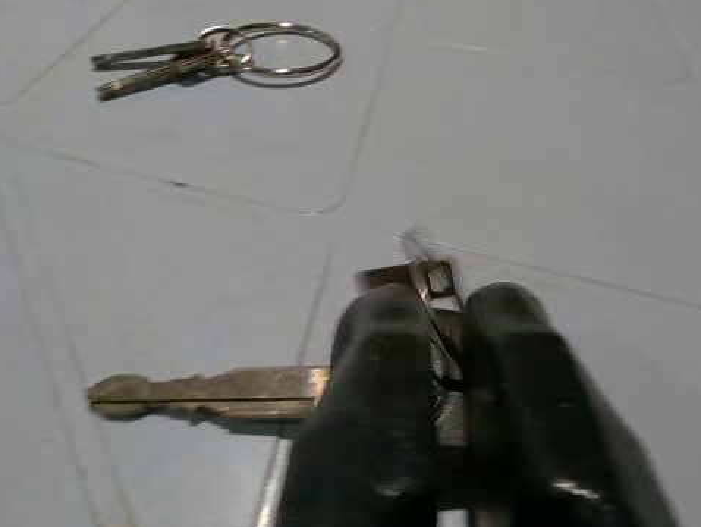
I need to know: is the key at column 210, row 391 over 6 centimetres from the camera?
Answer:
yes
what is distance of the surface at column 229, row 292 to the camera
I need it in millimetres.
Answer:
133 millimetres
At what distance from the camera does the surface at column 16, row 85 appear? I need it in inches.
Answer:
7.8 inches
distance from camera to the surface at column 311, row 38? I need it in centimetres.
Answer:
22.6 centimetres
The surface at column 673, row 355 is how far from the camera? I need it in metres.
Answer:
0.121 metres
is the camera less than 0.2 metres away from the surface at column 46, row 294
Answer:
yes
